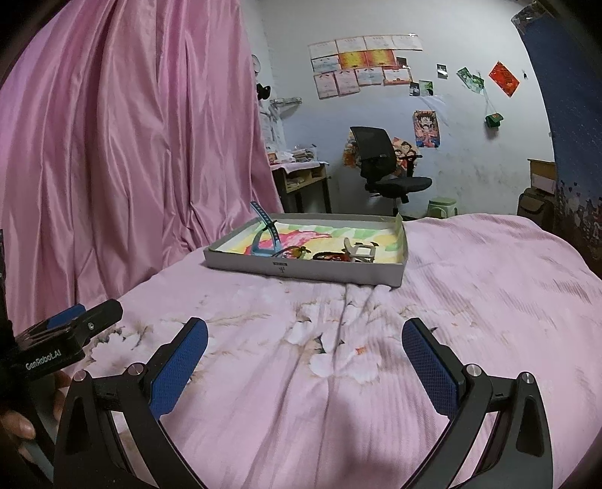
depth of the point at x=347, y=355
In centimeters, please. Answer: approximately 19.4 cm
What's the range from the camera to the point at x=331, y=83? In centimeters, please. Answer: approximately 178.9 cm
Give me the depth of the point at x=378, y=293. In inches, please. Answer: approximately 10.8 in
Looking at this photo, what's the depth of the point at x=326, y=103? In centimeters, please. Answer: approximately 189.2 cm
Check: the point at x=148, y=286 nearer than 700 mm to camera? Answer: yes
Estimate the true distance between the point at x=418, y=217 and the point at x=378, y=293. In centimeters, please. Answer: approximately 208.9 cm
